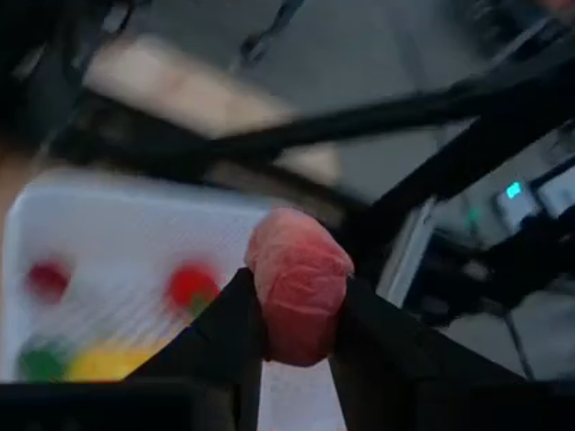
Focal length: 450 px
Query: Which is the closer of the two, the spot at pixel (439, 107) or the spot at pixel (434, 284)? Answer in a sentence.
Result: The spot at pixel (439, 107) is nearer.
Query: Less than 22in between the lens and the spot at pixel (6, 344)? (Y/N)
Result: Y
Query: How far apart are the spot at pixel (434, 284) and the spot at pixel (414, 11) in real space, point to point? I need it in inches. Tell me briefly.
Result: About 137.8in.
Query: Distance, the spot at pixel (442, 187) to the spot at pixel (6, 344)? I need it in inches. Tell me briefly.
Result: roughly 14.0in
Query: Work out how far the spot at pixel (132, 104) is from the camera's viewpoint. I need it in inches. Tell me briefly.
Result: Depth: 15.1in.
